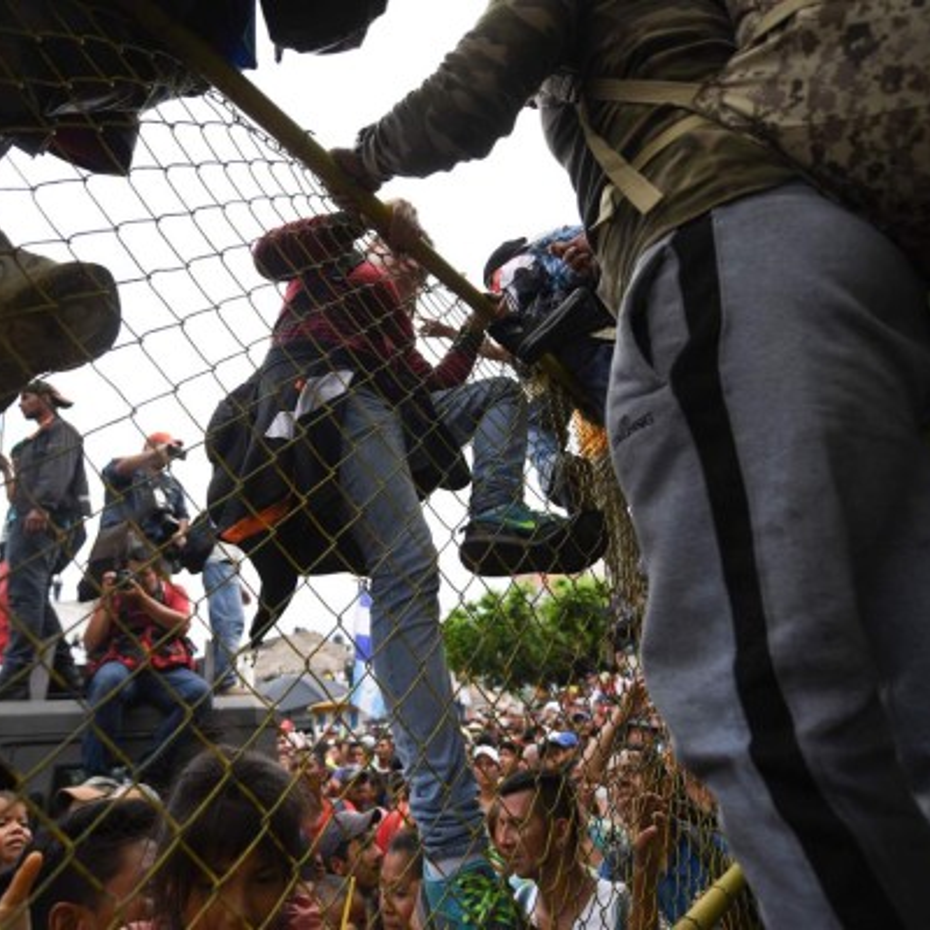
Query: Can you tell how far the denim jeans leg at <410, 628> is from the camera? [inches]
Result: Close to 60.9 in.
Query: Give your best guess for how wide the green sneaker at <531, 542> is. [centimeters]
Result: Approximately 11.3 cm.
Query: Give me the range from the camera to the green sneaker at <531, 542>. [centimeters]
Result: 172.0 cm, roughly.
